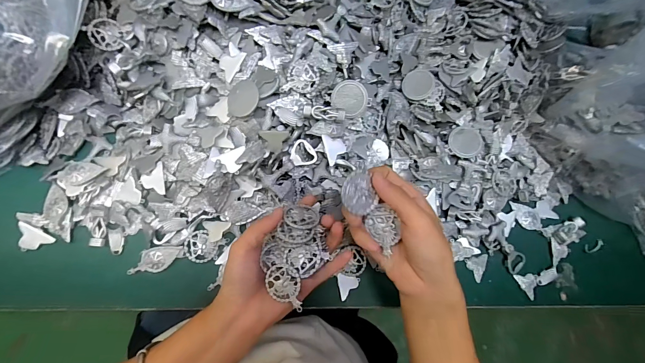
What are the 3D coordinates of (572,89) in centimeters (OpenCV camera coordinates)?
(31.8, -11.7, 40.9)

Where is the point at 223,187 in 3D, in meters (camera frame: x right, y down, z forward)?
(-0.107, 0.006, 0.347)

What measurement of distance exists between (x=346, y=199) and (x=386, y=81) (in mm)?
193

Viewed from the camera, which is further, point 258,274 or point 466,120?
point 466,120

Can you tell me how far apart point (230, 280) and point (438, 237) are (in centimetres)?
18.5

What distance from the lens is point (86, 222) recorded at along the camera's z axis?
347 mm

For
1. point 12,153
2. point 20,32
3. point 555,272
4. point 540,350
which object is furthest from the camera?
point 540,350

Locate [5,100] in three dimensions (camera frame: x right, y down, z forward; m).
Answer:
(-0.280, -0.071, 0.283)

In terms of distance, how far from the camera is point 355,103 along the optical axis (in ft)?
1.175

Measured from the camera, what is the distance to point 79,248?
349 millimetres

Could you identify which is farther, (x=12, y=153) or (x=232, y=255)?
(x=12, y=153)

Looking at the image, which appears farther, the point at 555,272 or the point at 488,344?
the point at 488,344

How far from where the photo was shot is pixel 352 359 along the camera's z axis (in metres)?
0.377

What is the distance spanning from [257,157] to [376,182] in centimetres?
13.4

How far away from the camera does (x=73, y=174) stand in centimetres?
34.9

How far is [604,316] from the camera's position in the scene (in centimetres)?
117.0

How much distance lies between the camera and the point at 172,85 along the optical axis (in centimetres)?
35.1

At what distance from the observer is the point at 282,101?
1.168 feet

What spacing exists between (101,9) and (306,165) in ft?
0.969

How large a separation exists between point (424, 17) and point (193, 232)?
0.388 m

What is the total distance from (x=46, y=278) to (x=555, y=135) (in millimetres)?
627

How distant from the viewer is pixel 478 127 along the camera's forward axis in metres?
0.404

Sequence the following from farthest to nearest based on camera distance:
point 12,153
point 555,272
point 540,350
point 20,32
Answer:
point 540,350, point 555,272, point 12,153, point 20,32
